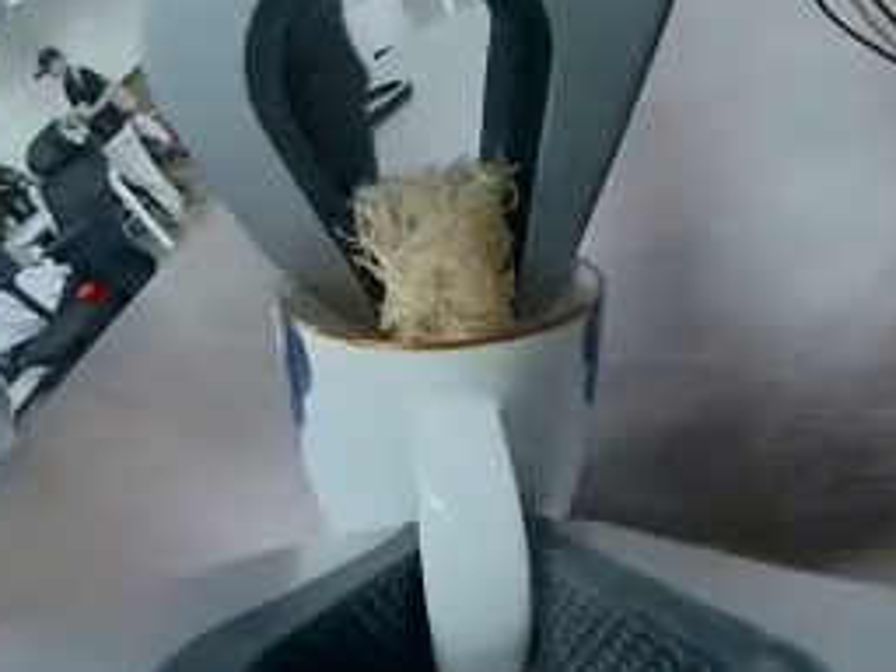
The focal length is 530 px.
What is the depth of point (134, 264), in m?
1.926
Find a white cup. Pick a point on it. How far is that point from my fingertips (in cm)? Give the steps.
Where the fingertips would meet: at (499, 505), depth ≈ 11.0 cm
White cup: at (453, 439), depth ≈ 10.7 cm
Forward = object depth - fingertip depth = 10.7 - 11.0 = -0.3 cm
Right of the fingertips ≈ -1.0 cm
Down from the fingertips ≈ -1.7 cm
Total distance = √(forward² + right² + down²) = √((-0.3)² + (-1.0)² + (-1.7)²) = 2.0 cm
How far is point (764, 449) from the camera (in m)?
0.150
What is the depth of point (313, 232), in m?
0.114
